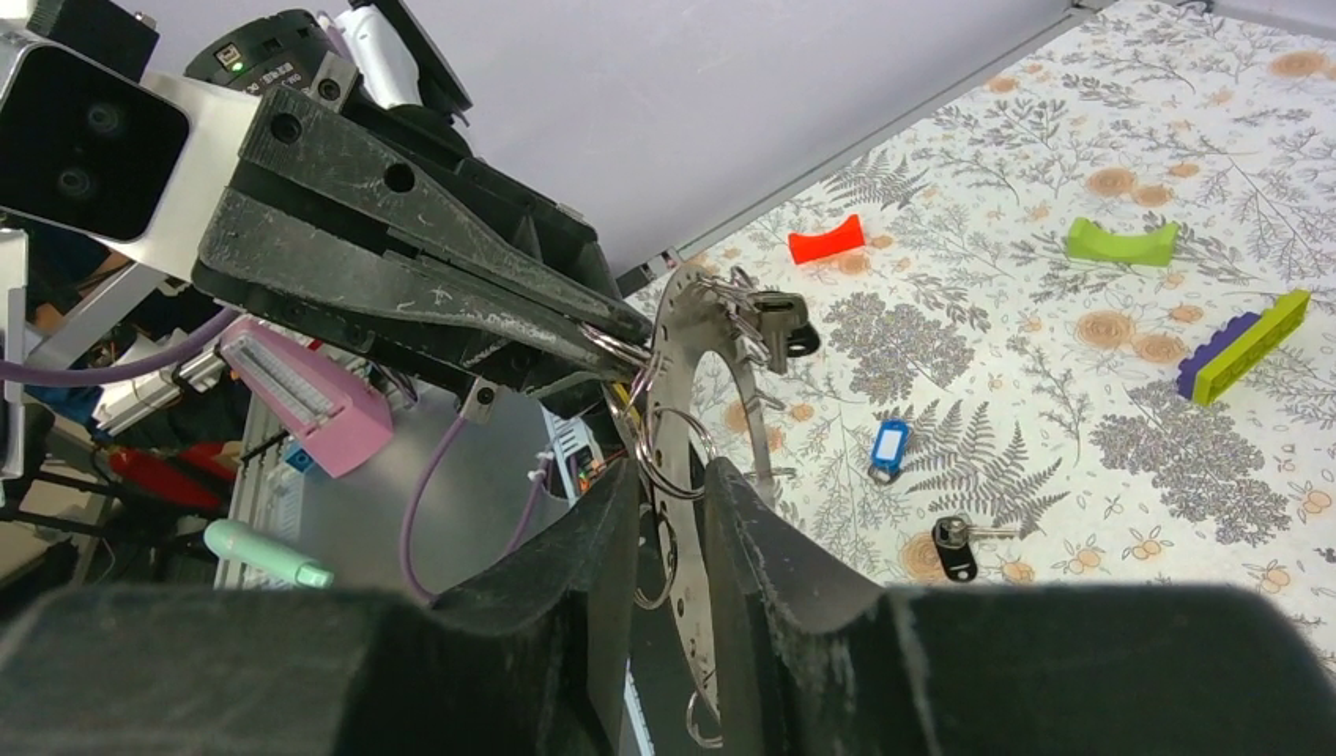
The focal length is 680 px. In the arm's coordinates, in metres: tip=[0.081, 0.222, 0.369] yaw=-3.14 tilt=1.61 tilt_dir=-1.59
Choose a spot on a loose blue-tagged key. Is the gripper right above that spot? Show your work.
Loose blue-tagged key: at (890, 446)
Spot straight below the gripper: below the image
Gap right in the image ≈ 0.026 m
Gap up in the image ≈ 0.241 m
Image right, in the arm's axes = (cos(yaw), sin(yaw)) = (cos(-3.14), sin(-3.14)) = (-1.000, -0.002)
Image up, in the arm's axes = (-sin(yaw), cos(yaw)) = (0.002, -1.000)
Move = gap right × image right + gap up × image up = 0.026 × (-1.000, -0.002) + 0.241 × (0.002, -1.000) = (-0.026, -0.241) m
Target = tip + move = (0.081, 0.222) + (-0.026, -0.241) = (0.055, -0.019) m
Length of the move = √((-0.026)² + (-0.241)²) = 0.242 m
Lined up (within 0.02 m)? 0.242 ≥ 0.02, so no
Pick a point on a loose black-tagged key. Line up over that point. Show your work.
Loose black-tagged key: at (953, 541)
Spot straight below the gripper: below the image
Gap right in the image ≈ 0.051 m
Gap up in the image ≈ 0.150 m
Image right, in the arm's axes = (cos(yaw), sin(yaw)) = (cos(-3.14), sin(-3.14)) = (-1.000, -0.002)
Image up, in the arm's axes = (-sin(yaw), cos(yaw)) = (0.002, -1.000)
Move = gap right × image right + gap up × image up = 0.051 × (-1.000, -0.002) + 0.150 × (0.002, -1.000) = (-0.051, -0.150) m
Target = tip + move = (0.081, 0.222) + (-0.051, -0.150) = (0.030, 0.072) m
Length of the move = √((-0.051)² + (-0.150)²) = 0.158 m
Lined up already (within 0.02 m)? 0.158 ≥ 0.02, so no
